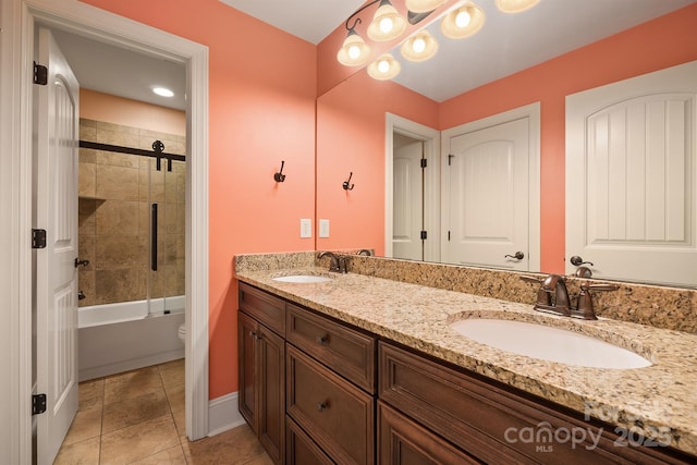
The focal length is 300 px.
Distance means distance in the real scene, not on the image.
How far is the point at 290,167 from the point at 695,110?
5.67 feet

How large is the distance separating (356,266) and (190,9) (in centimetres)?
167

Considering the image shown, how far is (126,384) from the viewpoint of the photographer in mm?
2125

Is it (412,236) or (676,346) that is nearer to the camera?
(676,346)

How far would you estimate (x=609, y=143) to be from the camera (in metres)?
0.83

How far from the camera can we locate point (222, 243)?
168 centimetres

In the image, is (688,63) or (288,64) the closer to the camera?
(688,63)

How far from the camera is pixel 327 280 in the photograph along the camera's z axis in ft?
5.45

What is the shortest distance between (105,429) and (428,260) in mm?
1974

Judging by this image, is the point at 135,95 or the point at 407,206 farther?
the point at 135,95

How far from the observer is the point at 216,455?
1462mm

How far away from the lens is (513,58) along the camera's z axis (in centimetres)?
108

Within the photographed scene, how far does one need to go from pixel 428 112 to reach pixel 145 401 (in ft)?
7.93

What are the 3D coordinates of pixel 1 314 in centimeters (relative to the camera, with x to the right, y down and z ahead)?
(-140, 33, 120)

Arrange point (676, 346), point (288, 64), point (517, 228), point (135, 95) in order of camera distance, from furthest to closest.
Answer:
point (135, 95), point (288, 64), point (517, 228), point (676, 346)

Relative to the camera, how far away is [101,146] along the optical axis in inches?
98.9

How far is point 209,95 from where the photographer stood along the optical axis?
1.64 meters

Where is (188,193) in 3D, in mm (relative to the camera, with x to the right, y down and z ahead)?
(-851, -209, 1583)

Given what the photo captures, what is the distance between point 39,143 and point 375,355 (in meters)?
1.68

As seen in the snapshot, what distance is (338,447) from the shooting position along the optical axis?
938 millimetres

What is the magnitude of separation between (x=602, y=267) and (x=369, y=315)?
0.70m

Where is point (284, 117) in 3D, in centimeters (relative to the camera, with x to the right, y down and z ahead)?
(-41, -75, 192)

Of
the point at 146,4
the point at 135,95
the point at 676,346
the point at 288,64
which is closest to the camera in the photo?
the point at 676,346
